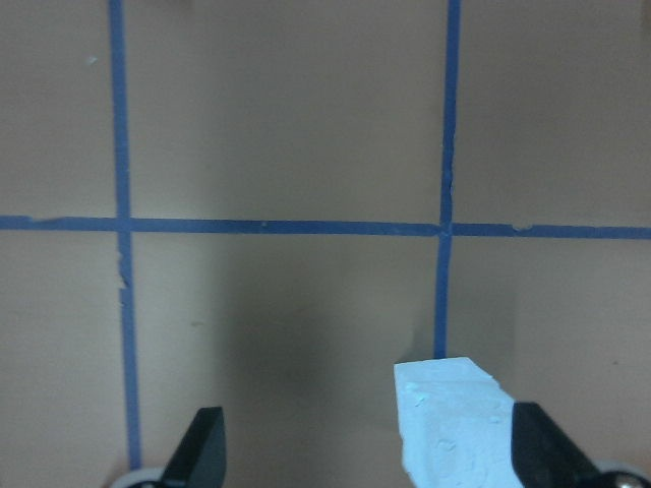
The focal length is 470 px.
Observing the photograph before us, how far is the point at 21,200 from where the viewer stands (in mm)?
334

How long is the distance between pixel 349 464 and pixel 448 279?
0.169 metres

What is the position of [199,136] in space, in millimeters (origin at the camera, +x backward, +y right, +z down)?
(-342, -93, -79)

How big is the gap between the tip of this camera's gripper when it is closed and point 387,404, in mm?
232

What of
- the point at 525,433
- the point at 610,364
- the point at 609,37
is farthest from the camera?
the point at 610,364

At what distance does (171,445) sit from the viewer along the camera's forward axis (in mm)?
364

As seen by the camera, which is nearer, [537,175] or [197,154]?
[197,154]

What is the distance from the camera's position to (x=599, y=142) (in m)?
0.374

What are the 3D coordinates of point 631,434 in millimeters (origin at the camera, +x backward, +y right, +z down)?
(-405, 261, 163)

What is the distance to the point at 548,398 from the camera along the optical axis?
39.3 centimetres

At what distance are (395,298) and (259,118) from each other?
0.171m

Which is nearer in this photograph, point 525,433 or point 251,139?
point 525,433

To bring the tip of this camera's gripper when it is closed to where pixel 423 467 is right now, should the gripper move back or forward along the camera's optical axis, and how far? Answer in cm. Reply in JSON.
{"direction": "forward", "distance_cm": 12.0}

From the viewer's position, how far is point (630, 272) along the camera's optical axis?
0.388 m

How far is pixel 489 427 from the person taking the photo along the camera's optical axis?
0.265 meters

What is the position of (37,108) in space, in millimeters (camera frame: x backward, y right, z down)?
(-329, -203, -96)

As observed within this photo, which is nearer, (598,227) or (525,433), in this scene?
(525,433)

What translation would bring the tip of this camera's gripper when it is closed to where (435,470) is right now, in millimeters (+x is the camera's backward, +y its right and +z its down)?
(-106, 48, 69)

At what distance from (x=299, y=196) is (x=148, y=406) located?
0.197m

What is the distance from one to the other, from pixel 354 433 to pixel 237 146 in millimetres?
242

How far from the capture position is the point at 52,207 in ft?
1.103

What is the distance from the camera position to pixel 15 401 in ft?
1.143

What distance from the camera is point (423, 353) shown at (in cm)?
37.7

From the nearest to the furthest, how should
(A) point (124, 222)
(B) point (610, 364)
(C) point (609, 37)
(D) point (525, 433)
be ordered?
1. (D) point (525, 433)
2. (A) point (124, 222)
3. (C) point (609, 37)
4. (B) point (610, 364)

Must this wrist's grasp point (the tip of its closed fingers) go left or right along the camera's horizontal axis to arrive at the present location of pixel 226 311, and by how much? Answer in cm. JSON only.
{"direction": "left", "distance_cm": 9.0}

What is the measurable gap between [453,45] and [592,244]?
0.194 meters

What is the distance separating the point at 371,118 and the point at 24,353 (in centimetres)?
30.9
